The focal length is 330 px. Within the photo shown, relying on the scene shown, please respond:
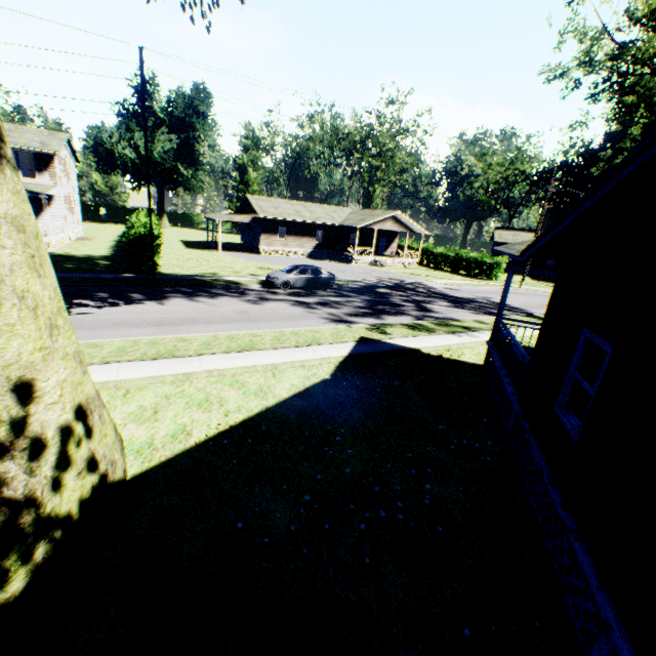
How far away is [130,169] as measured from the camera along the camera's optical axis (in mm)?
55125

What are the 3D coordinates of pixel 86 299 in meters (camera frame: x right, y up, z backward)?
(-11.59, 1.35, -15.74)

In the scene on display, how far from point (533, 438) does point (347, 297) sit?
16353mm

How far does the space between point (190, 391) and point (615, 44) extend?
26.2 meters

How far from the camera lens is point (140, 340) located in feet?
38.1

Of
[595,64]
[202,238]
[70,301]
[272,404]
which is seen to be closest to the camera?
[272,404]

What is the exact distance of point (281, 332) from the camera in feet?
45.7

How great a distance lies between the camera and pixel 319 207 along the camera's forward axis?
44.7 meters

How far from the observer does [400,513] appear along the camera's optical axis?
5867 millimetres

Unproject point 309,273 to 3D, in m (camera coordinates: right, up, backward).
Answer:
(-1.32, 3.81, -22.78)

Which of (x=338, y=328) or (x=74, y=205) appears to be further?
(x=74, y=205)

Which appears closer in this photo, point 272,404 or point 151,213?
point 272,404

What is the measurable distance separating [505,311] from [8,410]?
25775mm

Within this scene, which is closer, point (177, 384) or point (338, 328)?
point (177, 384)

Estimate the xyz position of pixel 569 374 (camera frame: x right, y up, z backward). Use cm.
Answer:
(425, -82, -577)

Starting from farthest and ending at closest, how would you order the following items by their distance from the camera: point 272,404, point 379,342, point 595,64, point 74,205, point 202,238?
point 202,238, point 74,205, point 595,64, point 379,342, point 272,404

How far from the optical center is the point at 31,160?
2881cm

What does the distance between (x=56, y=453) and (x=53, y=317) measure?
1.78 metres

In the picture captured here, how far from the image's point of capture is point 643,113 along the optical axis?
24.0 metres

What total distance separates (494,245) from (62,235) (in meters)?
57.0

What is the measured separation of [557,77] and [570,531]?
30.6 meters

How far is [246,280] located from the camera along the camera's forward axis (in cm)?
2369

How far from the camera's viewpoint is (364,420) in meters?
8.52
